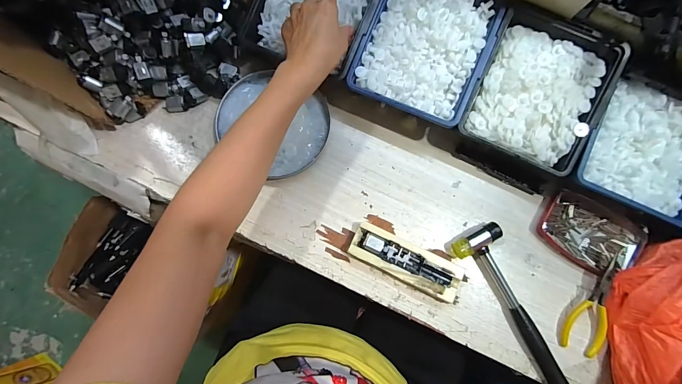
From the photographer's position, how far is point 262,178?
334 mm

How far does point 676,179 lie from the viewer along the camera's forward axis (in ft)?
1.25

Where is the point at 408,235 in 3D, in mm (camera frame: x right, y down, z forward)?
(87, 55, 413)

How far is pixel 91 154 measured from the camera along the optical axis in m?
0.41

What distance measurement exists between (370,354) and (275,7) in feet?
1.55

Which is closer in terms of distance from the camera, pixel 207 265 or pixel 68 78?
pixel 207 265

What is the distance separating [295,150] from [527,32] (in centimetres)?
31.2

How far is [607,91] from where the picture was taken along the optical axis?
1.226ft

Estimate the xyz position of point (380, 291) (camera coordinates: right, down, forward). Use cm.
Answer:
(4.9, 12.3, 40.1)

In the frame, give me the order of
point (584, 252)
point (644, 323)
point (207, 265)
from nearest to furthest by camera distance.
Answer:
1. point (207, 265)
2. point (644, 323)
3. point (584, 252)

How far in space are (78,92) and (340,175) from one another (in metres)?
0.32

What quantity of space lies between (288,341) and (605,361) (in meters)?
0.39

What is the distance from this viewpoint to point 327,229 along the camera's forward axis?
0.41m

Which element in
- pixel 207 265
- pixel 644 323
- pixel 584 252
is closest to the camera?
pixel 207 265

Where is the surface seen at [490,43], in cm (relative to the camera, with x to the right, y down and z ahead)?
(17.5, -17.5, 37.8)

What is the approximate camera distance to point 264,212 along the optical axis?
41.2 centimetres

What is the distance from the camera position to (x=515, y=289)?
403 millimetres

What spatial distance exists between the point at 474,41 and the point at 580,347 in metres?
0.39

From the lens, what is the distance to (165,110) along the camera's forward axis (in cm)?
42.7

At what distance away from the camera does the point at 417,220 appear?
16.43 inches

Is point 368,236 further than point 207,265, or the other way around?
point 368,236

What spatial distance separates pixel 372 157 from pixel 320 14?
0.18 meters
